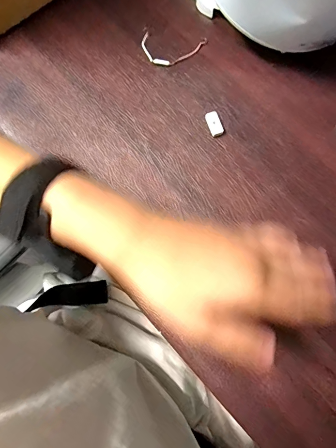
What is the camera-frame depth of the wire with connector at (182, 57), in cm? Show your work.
Edge pixels: (143, 35), (206, 44)
Physical size across the line of sight ~ 7.3 cm
Size in the image = sqrt((206 - 143)**2 + (44 - 35)**2) = 64 px
Focal length ~ 340 px
Distance = focal length * physical size / size in the image = 340 * 7.3 / 64 = 38.8 cm
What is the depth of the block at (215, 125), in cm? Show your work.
Edge pixels: (209, 112), (219, 136)
Physical size across the line of sight ~ 2.8 cm
Size in the image = sqrt((219 - 209)**2 + (136 - 112)**2) = 26 px
Distance = focal length * physical size / size in the image = 340 * 2.8 / 26 = 36.6 cm
